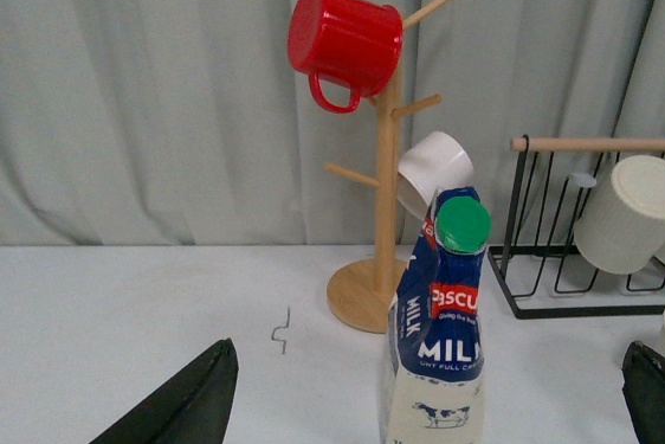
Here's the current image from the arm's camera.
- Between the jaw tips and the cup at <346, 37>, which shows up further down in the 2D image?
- In the 2D image, the jaw tips appear further down.
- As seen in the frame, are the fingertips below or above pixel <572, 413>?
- In the frame, the fingertips are above pixel <572, 413>.
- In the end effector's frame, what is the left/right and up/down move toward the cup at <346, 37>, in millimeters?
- Go 32 millimeters to the left and 29 millimeters up.
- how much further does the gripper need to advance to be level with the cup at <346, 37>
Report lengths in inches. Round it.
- Something like 12 inches.
